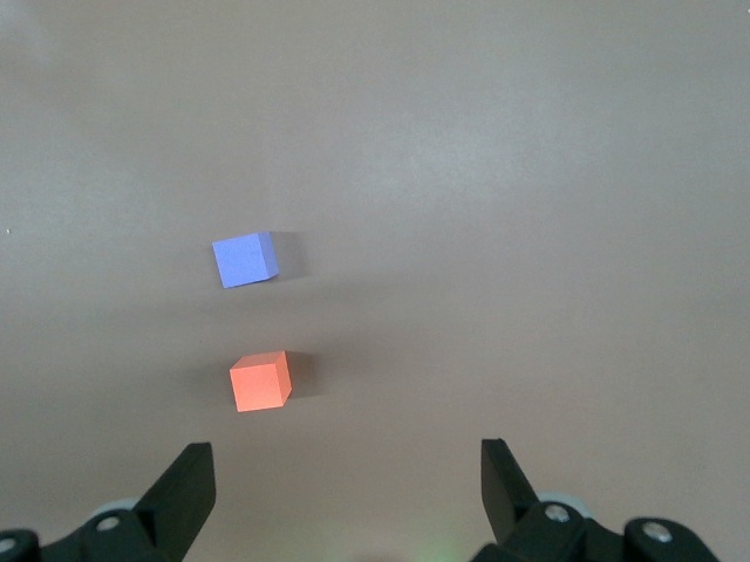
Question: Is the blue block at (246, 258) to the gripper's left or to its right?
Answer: Confirmed: left.

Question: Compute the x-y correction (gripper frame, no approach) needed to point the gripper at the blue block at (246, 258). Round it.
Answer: You'd move 15 cm left and 4 cm up.

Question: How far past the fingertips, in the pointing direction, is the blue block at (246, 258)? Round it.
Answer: About 42 cm along the axis.

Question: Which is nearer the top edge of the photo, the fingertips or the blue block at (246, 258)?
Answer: The blue block at (246, 258) is closer to the top edge than the fingertips.

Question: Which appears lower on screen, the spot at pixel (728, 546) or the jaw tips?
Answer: In the picture, the spot at pixel (728, 546) appears lower than the jaw tips.

